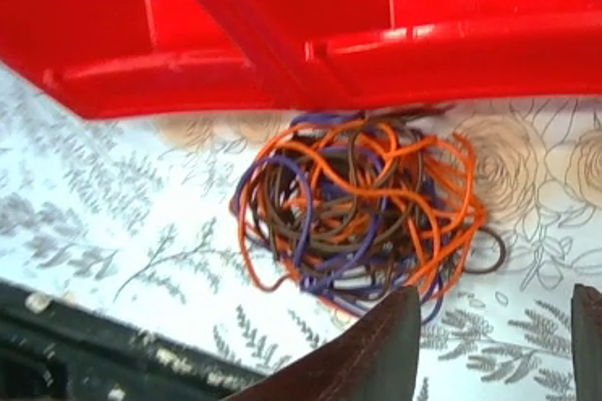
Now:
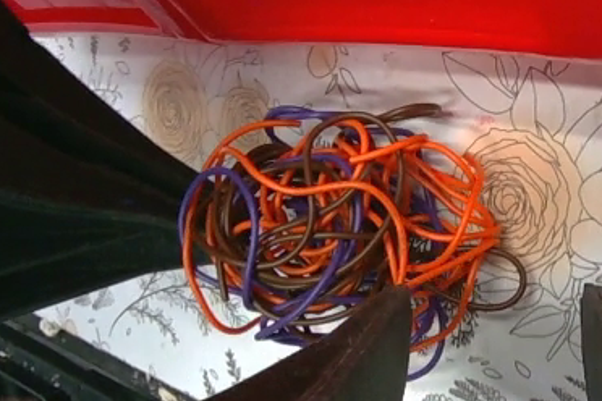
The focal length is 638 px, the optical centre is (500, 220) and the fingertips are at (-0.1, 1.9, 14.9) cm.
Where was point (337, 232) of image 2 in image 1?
[368, 208]
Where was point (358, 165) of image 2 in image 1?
[389, 160]
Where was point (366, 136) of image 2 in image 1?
[394, 137]
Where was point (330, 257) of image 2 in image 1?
[363, 229]
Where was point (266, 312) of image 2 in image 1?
[309, 272]
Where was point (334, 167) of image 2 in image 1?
[361, 157]
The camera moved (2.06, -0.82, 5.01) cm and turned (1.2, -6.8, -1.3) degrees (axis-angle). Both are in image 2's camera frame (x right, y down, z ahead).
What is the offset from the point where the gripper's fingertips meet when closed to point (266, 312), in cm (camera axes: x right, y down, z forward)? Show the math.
Match in image 1: (309, 272)
Lens distortion: small
With the camera's turn undone = (309, 272) rotated by (-1.2, 6.8, 1.3) degrees = (388, 280)
Parallax in x = 388 - 266 = 122 px
Pixels from centre = 388 - 500 = -112 px
Depth = (focal length * move right - pixels from centre * move ahead) / parallax = (638 * 2.06 - (-112) * 5.01) / 122 = (1314.28 - (-561.12)) / 122 = 1875.4 / 122 = 15.4 cm
Right of the camera = (x - centre x) * depth / focal length = (266 - 500) * 15.4 / 638 = -5.6 cm
Down from the camera = (y - centre y) * depth / focal length = (312 - 220) * 15.4 / 638 = 2.2 cm
Offset = (right, down, depth) - fingertips = (-5.6, 2.2, 15.4) - (-0.1, 1.9, 14.9) = (-5.5, 0.3, 0.5) cm
Between the fingers? no
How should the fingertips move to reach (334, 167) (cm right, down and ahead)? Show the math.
Match in image 1: (361, 157)
Lens distortion: small
With the camera's turn undone = (361, 157) rotated by (-1.2, 6.8, 1.3) degrees = (440, 169)
Parallax in x = 440 - 334 = 106 px
Pixels from centre = 440 - 500 = -60 px
Depth = (focal length * move right - pixels from centre * move ahead) / parallax = (638 * 2.06 - (-60) * 5.01) / 106 = (1314.28 - (-300.6)) / 106 = 1614.88 / 106 = 15.2 cm
Right of the camera = (x - centre x) * depth / focal length = (334 - 500) * 15.2 / 638 = -4.0 cm
Down from the camera = (y - centre y) * depth / focal length = (167 - 220) * 15.2 / 638 = -1.3 cm
Offset = (right, down, depth) - fingertips = (-4.0, -1.3, 15.2) - (-0.1, 1.9, 14.9) = (-3.9, -3.2, 0.3) cm
Between the fingers? no
